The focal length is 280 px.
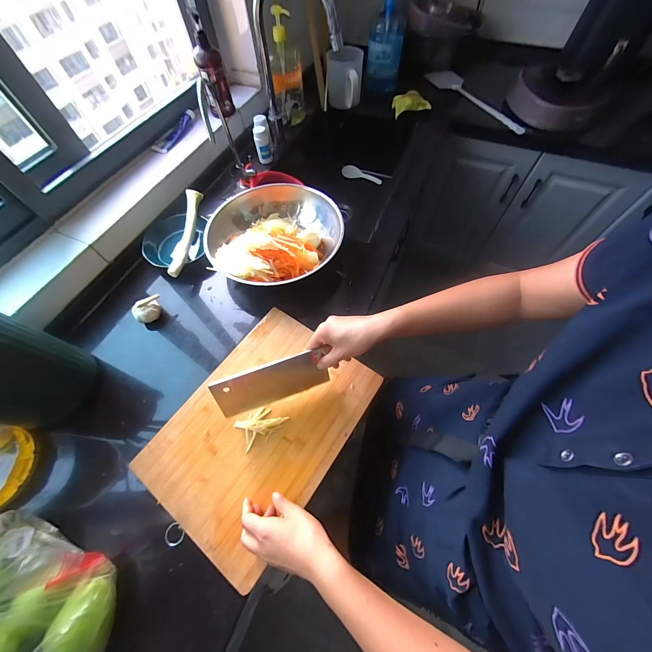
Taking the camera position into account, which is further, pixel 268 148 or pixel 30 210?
pixel 268 148

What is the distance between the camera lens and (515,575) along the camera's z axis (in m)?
0.231

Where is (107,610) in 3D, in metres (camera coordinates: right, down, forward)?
(-0.283, 0.370, 0.366)

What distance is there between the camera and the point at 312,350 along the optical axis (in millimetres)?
447

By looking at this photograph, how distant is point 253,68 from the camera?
873mm

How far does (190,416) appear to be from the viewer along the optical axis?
49.7cm

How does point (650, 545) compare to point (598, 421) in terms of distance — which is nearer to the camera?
point (650, 545)

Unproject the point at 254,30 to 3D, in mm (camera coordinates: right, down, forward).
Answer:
(-189, -786, 750)

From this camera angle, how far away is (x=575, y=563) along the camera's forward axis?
0.190 m

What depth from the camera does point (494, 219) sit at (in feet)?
3.724

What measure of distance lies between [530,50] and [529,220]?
37.21 inches

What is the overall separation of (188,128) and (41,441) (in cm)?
84.9

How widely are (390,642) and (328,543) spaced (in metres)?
0.096

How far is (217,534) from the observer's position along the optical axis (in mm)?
415

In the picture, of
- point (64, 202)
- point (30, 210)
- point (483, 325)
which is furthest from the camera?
point (64, 202)

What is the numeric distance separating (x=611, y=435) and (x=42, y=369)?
723mm

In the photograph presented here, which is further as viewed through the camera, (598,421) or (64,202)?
(64,202)

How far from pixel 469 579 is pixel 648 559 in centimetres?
21.9

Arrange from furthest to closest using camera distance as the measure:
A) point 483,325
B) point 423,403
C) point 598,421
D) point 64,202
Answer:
point 64,202
point 423,403
point 483,325
point 598,421

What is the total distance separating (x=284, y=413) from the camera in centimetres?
48.9

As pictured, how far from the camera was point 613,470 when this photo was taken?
0.187 meters

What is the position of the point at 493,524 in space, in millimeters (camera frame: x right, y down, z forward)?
(173, 204, 290)

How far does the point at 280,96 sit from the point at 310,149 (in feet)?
0.628
